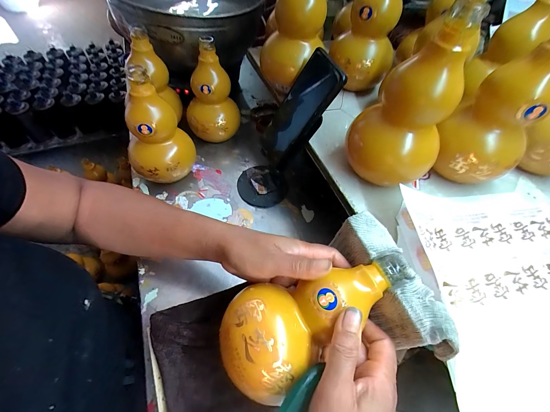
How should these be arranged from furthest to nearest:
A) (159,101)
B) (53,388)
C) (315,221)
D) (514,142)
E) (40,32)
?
(40,32) → (315,221) → (159,101) → (514,142) → (53,388)

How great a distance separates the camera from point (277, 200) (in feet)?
1.458

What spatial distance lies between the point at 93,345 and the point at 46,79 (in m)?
1.355

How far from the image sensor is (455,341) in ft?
0.624

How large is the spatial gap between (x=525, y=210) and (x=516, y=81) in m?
0.162

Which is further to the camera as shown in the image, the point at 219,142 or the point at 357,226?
the point at 219,142

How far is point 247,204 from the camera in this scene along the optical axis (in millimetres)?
436

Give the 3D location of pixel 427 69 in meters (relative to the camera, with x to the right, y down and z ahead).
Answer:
(0.134, -0.119, 0.221)

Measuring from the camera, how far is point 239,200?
1.440ft

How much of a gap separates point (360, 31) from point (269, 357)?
426mm

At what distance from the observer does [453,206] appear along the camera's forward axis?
1.017ft

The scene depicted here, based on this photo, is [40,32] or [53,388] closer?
[53,388]

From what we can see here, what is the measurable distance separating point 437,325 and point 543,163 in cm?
29.3

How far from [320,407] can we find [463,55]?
0.966 ft

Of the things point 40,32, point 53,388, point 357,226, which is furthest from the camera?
point 40,32

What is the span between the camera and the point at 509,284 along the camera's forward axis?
25.6 centimetres

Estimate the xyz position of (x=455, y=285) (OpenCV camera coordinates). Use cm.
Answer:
(17.9, 7.9, 25.0)

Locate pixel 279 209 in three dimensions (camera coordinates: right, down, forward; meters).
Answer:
(0.008, 0.005, 0.439)

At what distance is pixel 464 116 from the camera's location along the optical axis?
29.5cm

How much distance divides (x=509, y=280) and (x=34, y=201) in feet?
1.557

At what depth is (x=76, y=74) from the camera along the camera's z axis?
1102mm

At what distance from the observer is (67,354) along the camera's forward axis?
0.181 metres
